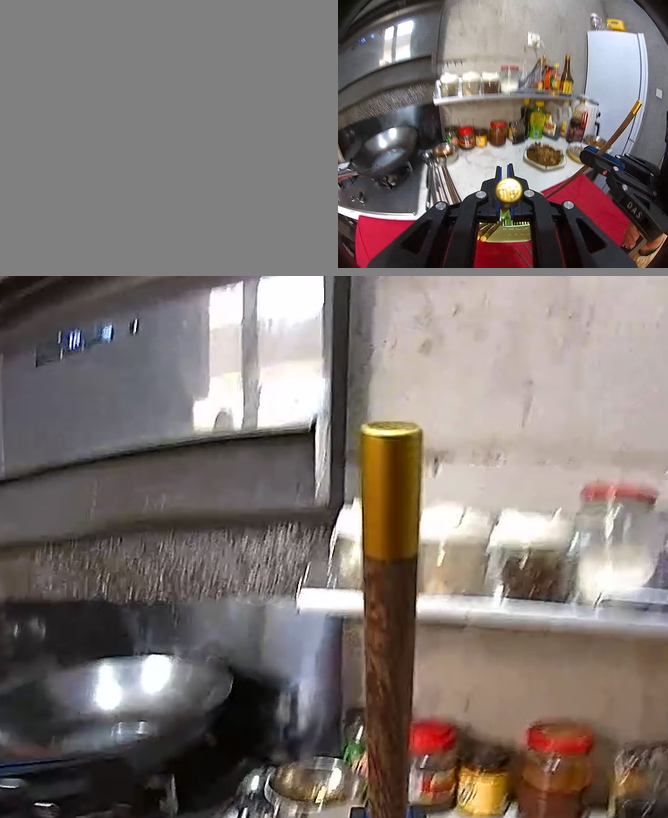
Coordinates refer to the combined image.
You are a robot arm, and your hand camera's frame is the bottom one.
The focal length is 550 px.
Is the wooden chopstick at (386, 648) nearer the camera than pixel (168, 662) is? yes
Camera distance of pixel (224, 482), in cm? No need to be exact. 76 centimeters
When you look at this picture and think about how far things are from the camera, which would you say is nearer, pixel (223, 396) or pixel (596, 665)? pixel (596, 665)
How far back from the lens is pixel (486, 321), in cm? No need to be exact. 66 centimeters
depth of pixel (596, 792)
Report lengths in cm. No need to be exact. 62 centimeters
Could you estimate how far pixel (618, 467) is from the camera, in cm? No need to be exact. 61 centimeters
